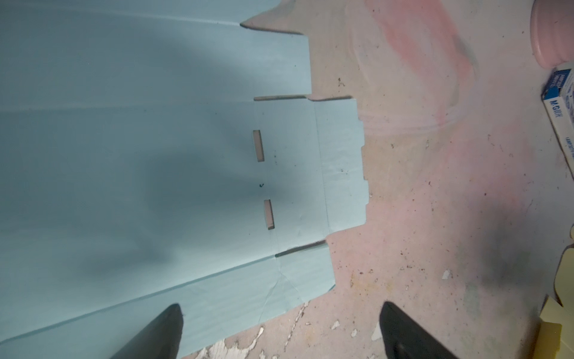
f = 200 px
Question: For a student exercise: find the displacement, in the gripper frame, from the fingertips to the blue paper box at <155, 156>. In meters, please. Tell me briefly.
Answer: About 0.072 metres left, 0.054 metres up and 0.056 metres forward.

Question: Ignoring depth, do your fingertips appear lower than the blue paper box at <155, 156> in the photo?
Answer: Yes.

